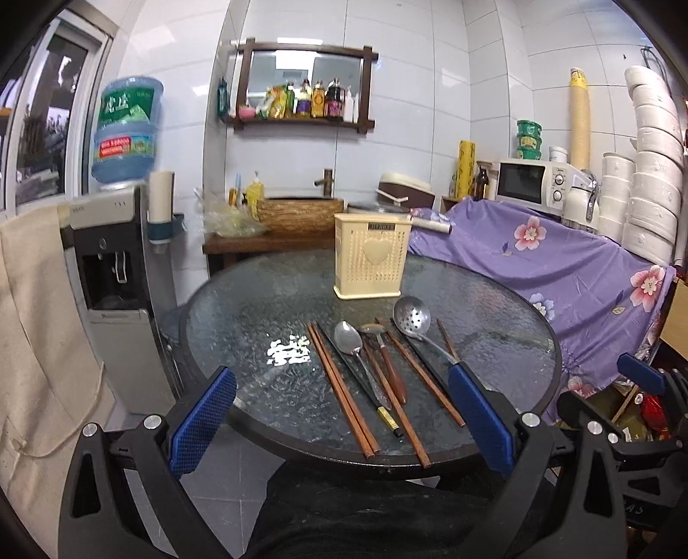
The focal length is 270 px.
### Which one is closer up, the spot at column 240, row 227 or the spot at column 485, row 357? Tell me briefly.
The spot at column 485, row 357 is nearer the lens.

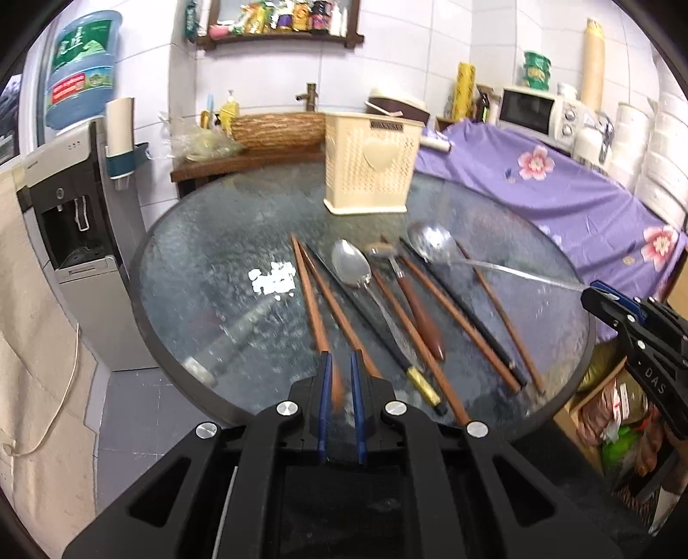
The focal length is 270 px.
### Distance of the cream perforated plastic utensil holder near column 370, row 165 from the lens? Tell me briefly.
The camera is 14.4 in from the cream perforated plastic utensil holder near column 370, row 165.

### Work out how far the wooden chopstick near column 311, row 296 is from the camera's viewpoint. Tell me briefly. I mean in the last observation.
That's 9.6 in.

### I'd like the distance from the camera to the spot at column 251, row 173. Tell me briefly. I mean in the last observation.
It's roughly 23.5 in from the lens.

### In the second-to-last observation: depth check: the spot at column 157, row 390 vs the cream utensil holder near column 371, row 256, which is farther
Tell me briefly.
It's the spot at column 157, row 390.

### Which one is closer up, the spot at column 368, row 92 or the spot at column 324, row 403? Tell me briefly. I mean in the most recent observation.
Looks like the spot at column 324, row 403.

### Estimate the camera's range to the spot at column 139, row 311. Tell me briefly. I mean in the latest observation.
It's 8.2 in away.

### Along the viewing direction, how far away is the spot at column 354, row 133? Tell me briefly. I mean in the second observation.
Somewhere near 12.8 in.

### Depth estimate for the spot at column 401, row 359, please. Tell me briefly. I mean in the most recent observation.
Roughly 7.6 in from the viewpoint.

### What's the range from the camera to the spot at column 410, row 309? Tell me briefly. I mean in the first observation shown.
The camera is 16.3 in from the spot at column 410, row 309.

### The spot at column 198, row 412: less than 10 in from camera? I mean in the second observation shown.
No.

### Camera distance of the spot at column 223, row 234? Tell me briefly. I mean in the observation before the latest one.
It's about 38.5 in away.

